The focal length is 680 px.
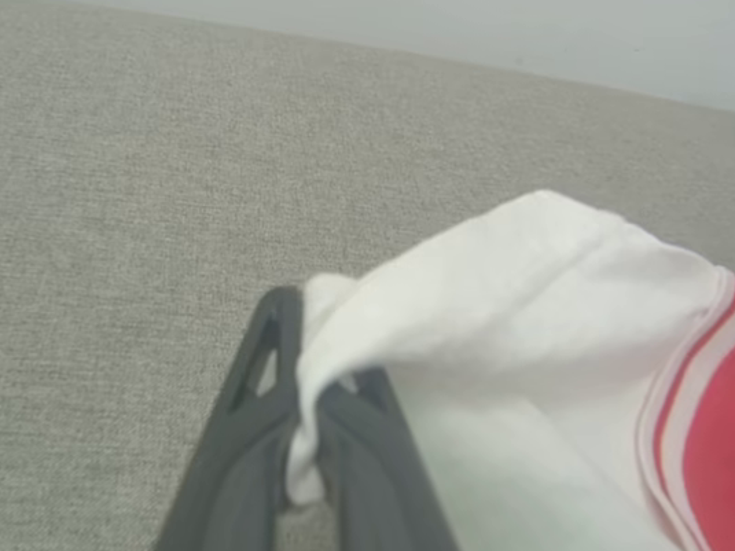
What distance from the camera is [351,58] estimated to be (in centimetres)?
40.8

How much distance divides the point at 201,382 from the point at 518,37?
0.522 metres

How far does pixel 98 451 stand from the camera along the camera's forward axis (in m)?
0.177

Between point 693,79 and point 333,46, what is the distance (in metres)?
0.427

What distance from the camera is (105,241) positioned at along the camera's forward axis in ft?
0.757

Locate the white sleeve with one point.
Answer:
(473, 334)

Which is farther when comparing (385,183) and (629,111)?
(629,111)

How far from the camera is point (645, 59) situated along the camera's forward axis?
0.649 meters

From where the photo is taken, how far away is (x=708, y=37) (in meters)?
0.642

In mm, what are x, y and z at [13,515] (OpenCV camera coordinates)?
(-87, 59, 160)

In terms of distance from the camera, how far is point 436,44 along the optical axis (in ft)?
1.998

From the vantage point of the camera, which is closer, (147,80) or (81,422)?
(81,422)

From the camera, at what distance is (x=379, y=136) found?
12.90 inches

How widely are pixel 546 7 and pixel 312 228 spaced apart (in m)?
0.445

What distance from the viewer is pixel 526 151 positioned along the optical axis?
0.353 meters

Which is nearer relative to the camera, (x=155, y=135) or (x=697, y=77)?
(x=155, y=135)

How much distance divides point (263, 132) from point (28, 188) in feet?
0.353

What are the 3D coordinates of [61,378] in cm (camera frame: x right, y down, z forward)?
(-8.8, 2.9, 18.9)
